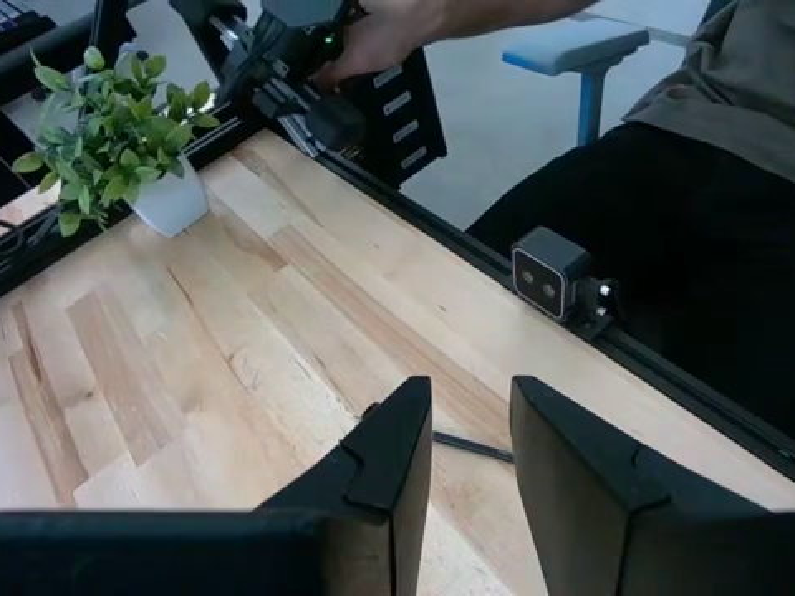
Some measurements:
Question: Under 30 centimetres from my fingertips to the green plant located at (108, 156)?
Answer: no

